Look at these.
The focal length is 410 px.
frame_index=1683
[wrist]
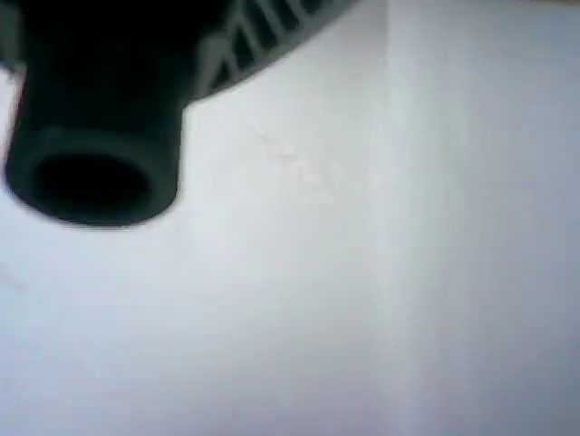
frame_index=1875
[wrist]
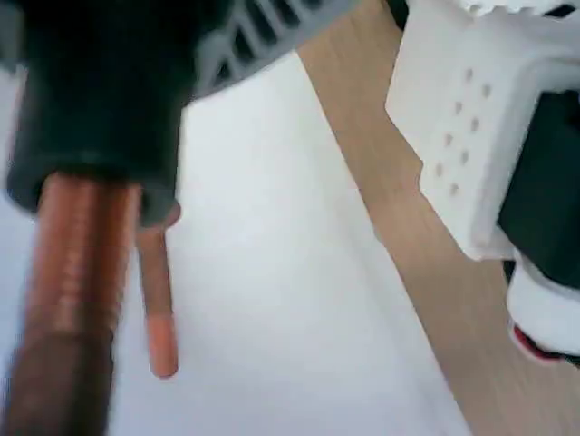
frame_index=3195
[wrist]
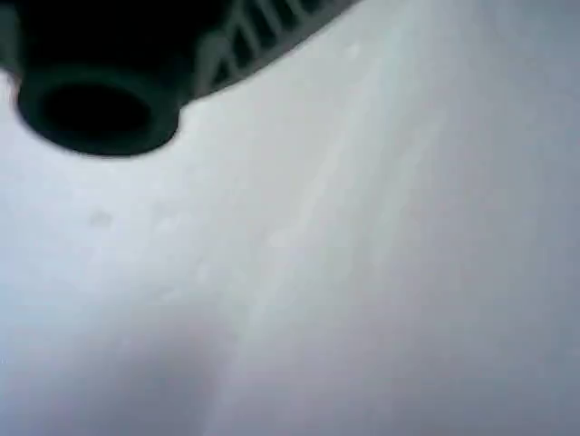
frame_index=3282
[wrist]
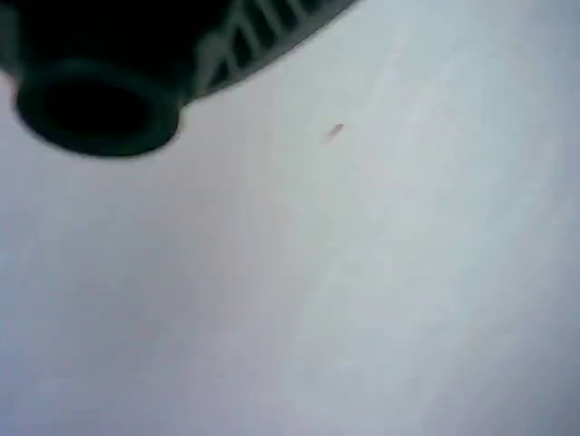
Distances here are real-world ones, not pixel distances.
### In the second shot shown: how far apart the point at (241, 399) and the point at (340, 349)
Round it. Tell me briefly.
My estimate is 7 cm.

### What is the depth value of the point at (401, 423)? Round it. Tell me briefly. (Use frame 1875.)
23 cm from the camera.

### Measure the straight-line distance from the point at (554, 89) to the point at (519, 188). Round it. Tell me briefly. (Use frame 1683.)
My estimate is 5 cm.

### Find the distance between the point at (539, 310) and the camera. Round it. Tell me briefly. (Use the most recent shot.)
It's 24 cm away.

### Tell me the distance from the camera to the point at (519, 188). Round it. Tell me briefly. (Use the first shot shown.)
Maybe 23 cm.

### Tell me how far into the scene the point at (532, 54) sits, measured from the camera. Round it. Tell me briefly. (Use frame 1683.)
Close to 21 cm.

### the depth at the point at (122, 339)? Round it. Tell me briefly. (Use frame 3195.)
The depth is 22 cm.

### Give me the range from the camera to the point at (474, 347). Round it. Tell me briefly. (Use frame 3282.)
24 cm, roughly.

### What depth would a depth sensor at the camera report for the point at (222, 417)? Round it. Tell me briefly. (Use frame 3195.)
I'd estimate 22 cm.

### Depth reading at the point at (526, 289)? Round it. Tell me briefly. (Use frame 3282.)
About 24 cm.

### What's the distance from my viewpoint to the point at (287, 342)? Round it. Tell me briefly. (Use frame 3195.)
22 cm from the camera.

